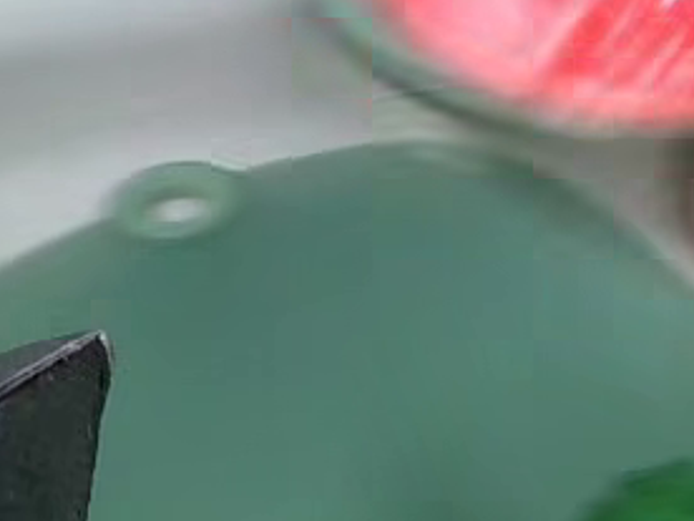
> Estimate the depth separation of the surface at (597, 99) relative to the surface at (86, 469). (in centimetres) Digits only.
9.4
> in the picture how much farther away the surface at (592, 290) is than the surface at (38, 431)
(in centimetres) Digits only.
17.8
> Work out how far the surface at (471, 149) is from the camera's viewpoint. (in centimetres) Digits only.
30.3
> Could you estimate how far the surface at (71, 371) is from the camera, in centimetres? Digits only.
8.9
